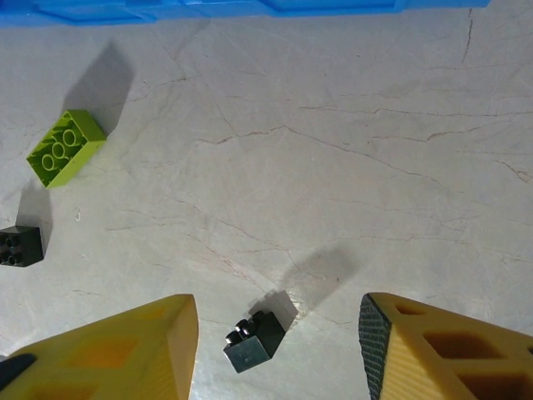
In a 1x2 grid whose cells are indexed by decreasing x, which cell contains the lime-green lego at (71, 142), column 0 or column 1? -> Column 1
Would a gripper nudging the lime-green lego at (71, 142) straight to the image's closest side edge push it right or left? -> Left
If you stood where the camera is, facing the same way, which way, right or left, would you turn your head to look straight at the black cube at (18, 243)? -> Left
Sweeping sideways from the photo's centre, which direction gets you to the edge without ever passing the black cube at (18, 243), right or left? -> Right
After turning the picture upside down, would the black cube at (18, 243) end up nearer the top edge than the lime-green lego at (71, 142)? -> Yes
